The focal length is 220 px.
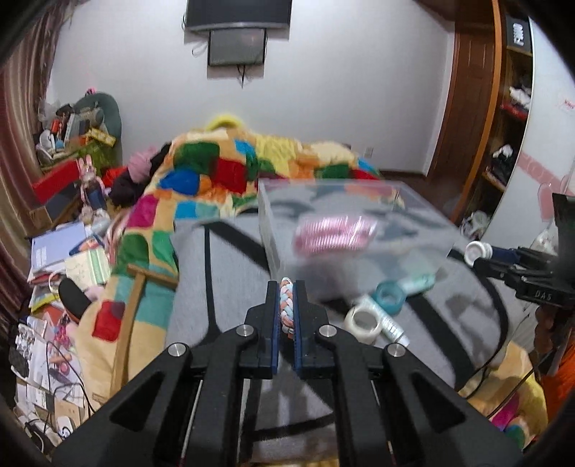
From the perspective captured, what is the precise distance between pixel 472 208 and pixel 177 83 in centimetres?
234.8

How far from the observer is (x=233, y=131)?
0.801 meters

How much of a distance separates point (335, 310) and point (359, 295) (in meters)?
0.038

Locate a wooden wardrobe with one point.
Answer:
(478, 107)

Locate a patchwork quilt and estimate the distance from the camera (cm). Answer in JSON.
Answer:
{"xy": [223, 172], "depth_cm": 69.1}

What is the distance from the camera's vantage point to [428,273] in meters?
0.266

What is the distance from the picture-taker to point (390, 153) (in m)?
2.004

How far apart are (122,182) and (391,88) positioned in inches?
84.30

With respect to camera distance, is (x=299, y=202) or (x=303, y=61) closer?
(x=299, y=202)

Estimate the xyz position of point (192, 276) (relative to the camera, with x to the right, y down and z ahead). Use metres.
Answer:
(-0.117, 0.054, 0.250)

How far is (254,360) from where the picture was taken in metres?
0.065

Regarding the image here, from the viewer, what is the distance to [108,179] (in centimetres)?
81.3

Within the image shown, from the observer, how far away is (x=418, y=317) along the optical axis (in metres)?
0.214

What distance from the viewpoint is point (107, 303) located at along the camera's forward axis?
293 mm

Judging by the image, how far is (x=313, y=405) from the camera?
14.1 cm

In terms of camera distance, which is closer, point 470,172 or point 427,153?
point 470,172

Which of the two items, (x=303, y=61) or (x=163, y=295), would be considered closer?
(x=163, y=295)

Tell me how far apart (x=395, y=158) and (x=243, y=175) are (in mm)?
1937

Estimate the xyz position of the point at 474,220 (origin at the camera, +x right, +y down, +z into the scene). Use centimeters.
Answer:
(134.2, -8.3, 116.3)
